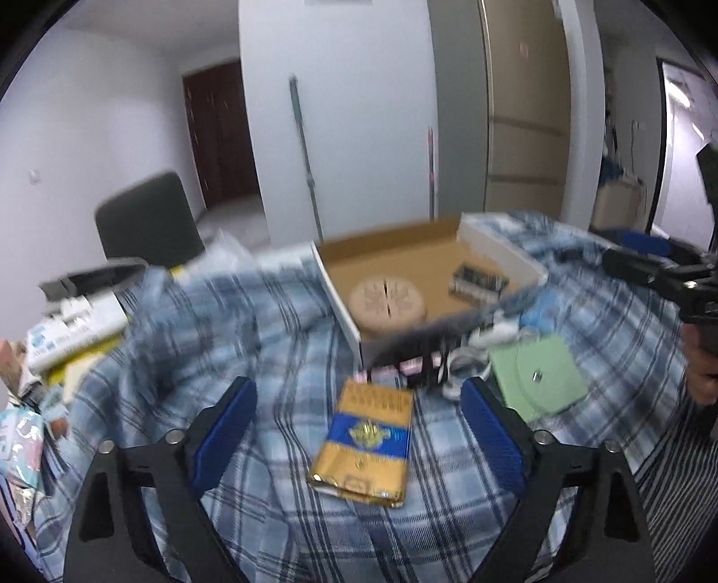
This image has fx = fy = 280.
The spot at pixel (287, 341) closer than the spot at pixel (341, 180)? Answer in JSON. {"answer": true}
Less than 0.63 m between the lens and the spot at pixel (395, 154)? Answer in JSON. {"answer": false}
please estimate depth for the spot at pixel (305, 76)
Give it in m. Answer in JSON. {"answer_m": 0.944}
is the camera less than 0.1 m away from the spot at pixel (129, 304)
Answer in JSON. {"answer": false}
How far would I have to move to get from the spot at pixel (341, 180) to the spot at pixel (395, 154) in a straight line? Give it in m. Answer in JSON. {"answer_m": 0.314}
